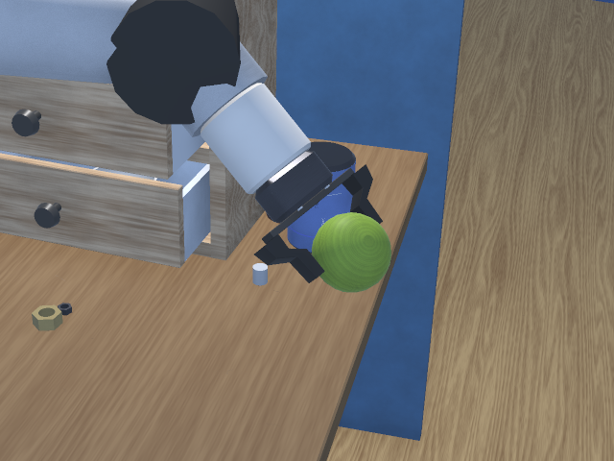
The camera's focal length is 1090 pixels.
In this photo, of the nut at pixel (47, 318) and the surface at (269, 99), the one closer to the camera is the surface at (269, 99).
In this photo, of the surface at (404, 401) and the cap at pixel (260, 274), the one closer to the camera is the cap at pixel (260, 274).
In this photo, of the surface at (340, 278) and the surface at (129, 237), the one closer to the camera is the surface at (340, 278).
The distance from the camera to the surface at (100, 187) comes out to 1.143 metres.
From where the picture was taken, the surface at (48, 196) is about 1.170 metres away.
